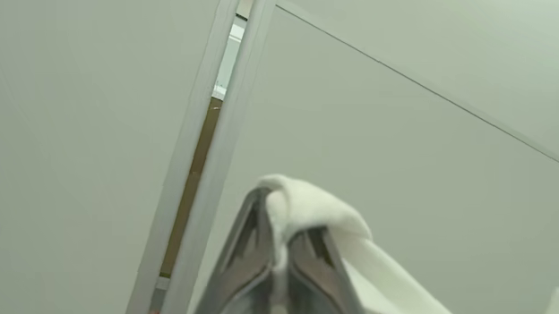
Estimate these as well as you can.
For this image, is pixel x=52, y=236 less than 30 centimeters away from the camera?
no
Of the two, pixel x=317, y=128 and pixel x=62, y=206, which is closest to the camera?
pixel x=62, y=206
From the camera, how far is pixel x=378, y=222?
83.6 centimeters
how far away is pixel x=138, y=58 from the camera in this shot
65.6 centimeters
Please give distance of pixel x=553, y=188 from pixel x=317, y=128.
71.5 centimeters
